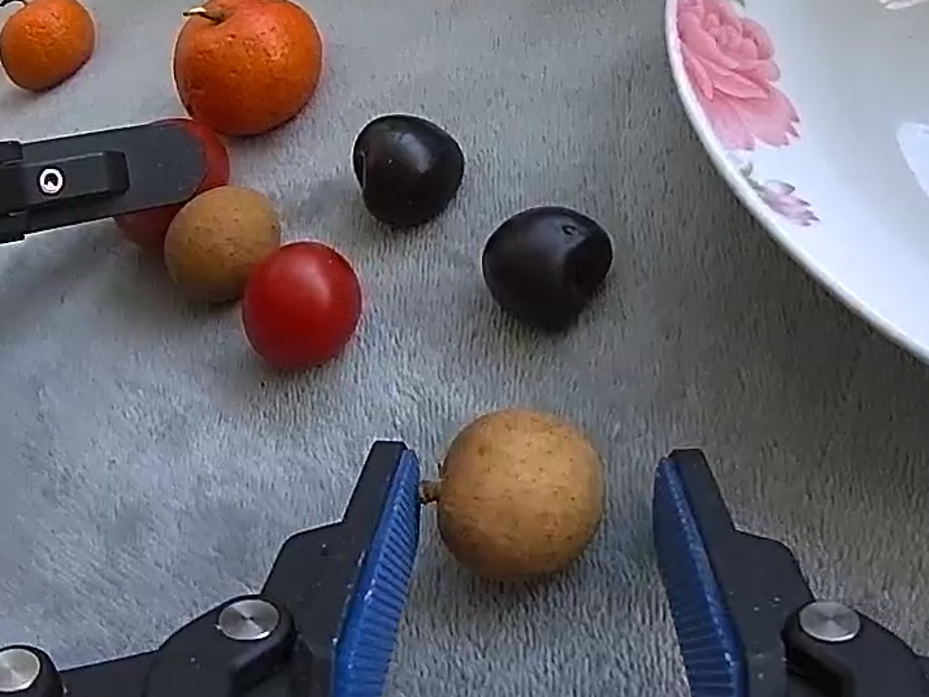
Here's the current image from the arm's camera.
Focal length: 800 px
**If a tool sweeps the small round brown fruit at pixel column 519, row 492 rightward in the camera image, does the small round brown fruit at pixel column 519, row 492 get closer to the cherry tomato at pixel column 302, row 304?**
No.

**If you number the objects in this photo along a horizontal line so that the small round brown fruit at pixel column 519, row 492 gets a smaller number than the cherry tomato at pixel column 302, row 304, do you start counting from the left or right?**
Right.

